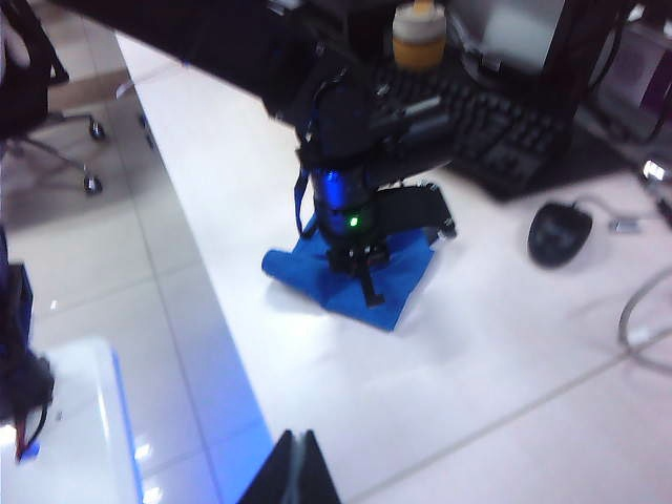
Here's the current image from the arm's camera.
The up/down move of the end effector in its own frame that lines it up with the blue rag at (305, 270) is 0.207 m down.
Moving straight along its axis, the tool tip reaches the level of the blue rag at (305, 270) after 0.366 m.
